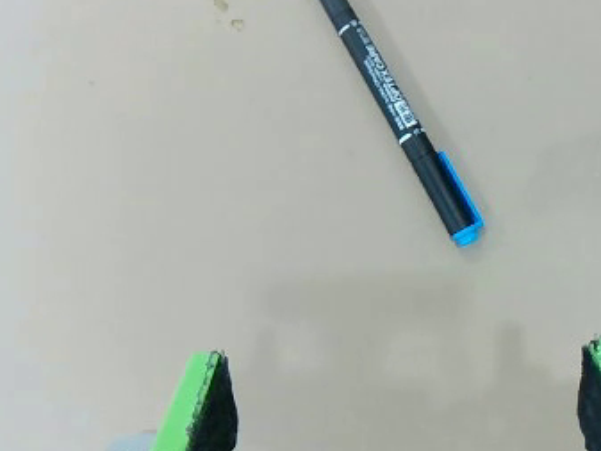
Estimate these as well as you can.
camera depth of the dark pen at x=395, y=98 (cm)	24.0
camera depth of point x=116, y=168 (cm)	28.1
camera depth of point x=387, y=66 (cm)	25.0
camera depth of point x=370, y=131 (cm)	25.1
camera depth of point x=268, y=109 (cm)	26.3
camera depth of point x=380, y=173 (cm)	24.9
